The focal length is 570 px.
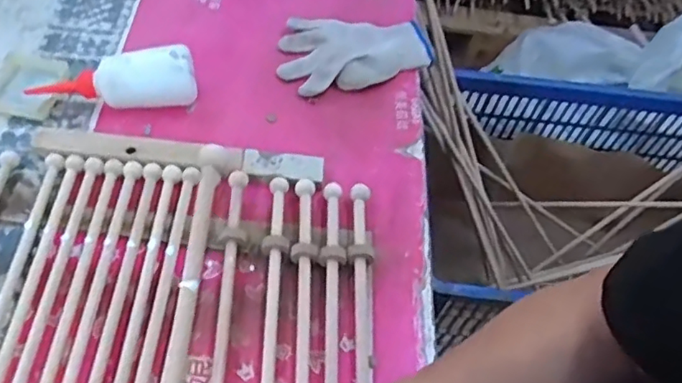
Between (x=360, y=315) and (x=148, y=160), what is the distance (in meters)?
0.255

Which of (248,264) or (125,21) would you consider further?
(125,21)

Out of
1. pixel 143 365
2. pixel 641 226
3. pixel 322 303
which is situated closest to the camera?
pixel 143 365

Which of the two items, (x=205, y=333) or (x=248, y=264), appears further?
(x=248, y=264)

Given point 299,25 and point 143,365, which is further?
point 299,25

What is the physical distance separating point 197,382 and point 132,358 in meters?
0.057

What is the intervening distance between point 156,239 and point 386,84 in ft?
1.024

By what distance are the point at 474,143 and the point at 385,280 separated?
0.645 meters

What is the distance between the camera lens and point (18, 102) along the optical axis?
58.1 cm

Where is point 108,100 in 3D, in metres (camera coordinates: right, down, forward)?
(-0.240, -0.094, 0.574)

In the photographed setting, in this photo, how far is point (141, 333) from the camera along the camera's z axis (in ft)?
1.519

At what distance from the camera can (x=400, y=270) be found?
532 mm

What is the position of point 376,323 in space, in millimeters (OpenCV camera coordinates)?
(30, 115, 500)

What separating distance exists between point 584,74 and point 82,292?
130.3 centimetres

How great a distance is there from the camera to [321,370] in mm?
471

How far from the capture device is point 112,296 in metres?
0.479

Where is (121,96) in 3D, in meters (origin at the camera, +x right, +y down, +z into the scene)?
(-0.224, -0.097, 0.569)

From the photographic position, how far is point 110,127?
591mm

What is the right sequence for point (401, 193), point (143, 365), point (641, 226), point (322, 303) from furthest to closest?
1. point (641, 226)
2. point (401, 193)
3. point (322, 303)
4. point (143, 365)

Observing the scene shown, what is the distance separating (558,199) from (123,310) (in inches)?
36.65

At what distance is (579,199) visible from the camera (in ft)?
3.802

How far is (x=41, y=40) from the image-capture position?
2.126ft

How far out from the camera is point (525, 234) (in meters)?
1.230
